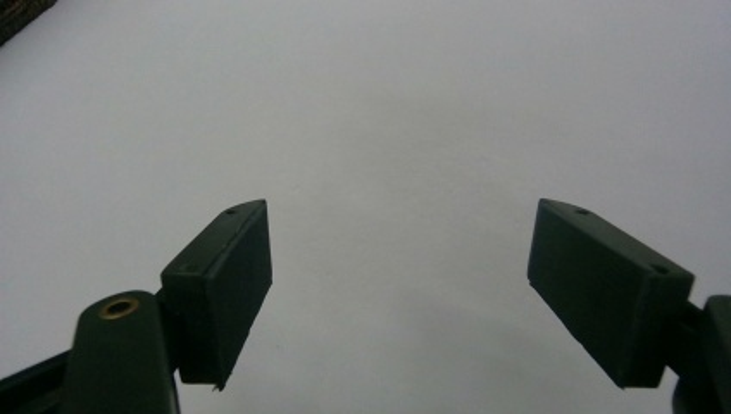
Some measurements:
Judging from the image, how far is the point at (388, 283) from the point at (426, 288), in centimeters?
1.7cm
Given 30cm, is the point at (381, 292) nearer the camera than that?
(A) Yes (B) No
(A) Yes
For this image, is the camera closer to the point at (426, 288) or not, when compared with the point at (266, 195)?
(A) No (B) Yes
(B) Yes
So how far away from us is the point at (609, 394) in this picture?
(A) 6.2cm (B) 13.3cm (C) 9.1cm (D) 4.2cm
(B) 13.3cm
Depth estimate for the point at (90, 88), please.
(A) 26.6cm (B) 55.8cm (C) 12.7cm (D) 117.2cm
(A) 26.6cm
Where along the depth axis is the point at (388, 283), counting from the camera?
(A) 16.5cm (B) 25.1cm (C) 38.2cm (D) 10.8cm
(A) 16.5cm
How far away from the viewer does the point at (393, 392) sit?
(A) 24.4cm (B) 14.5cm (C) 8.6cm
(B) 14.5cm
